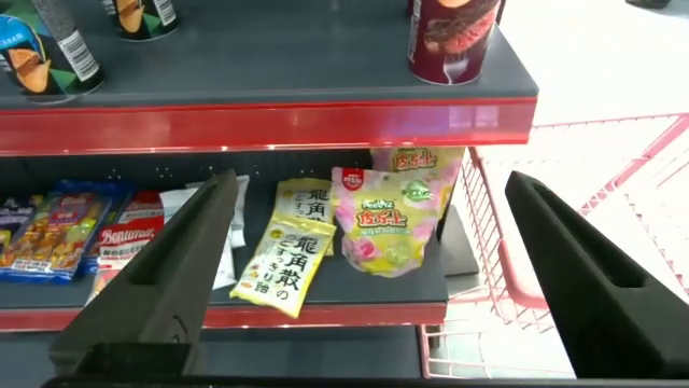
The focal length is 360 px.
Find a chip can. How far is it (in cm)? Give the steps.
Location: (453, 23)
Endpoints: (409, 42), (487, 42)
Apparent size = 487 - 409 = 78 px
Real size ≈ 6.2 cm
Depth = focal length · real size / apparent size = 360 · 6.2 / 78 = 28.6 cm
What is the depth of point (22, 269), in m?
0.648
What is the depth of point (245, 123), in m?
0.309
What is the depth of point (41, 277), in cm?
64.5
